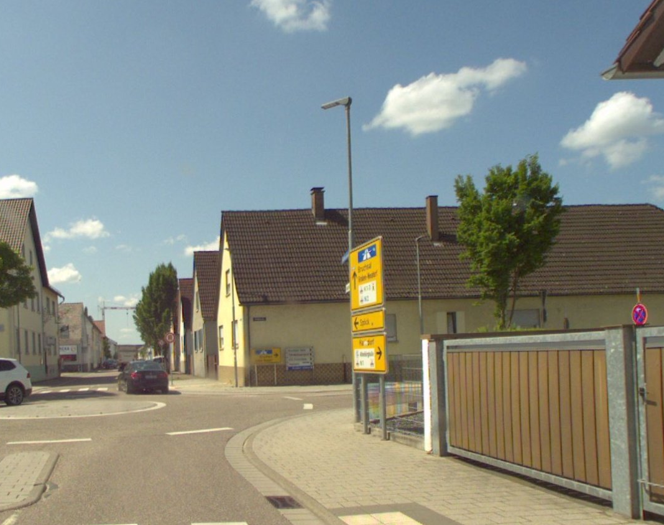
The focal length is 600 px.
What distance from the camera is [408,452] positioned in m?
8.89

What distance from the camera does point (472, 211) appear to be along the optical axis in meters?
29.8

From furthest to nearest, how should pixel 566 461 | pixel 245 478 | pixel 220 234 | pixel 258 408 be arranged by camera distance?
pixel 220 234 > pixel 258 408 > pixel 245 478 > pixel 566 461

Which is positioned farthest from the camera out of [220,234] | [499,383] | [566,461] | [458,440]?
[220,234]

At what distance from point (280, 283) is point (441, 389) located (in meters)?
20.4

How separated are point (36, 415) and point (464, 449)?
10622 millimetres

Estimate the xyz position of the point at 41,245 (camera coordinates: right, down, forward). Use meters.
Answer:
(-23.01, -1.79, 44.89)

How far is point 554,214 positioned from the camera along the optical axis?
28.4 m

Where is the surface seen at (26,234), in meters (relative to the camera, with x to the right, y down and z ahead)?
(-22.68, -2.46, 41.73)

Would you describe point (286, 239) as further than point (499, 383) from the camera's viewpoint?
Yes

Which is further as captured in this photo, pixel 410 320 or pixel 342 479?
pixel 410 320

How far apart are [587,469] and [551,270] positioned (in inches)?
1121

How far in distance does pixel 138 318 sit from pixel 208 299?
25686 mm

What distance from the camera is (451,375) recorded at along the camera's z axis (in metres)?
8.77

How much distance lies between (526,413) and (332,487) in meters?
2.24

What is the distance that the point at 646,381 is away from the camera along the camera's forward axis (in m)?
5.85

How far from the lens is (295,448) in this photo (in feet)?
30.7

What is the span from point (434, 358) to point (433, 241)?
25.0 m

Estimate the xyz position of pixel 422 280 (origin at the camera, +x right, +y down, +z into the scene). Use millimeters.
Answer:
(3893, 962, 31245)

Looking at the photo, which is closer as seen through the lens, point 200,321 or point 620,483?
point 620,483

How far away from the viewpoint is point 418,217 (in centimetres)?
3483

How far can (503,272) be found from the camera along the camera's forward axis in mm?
28238

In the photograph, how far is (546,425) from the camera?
6963 millimetres
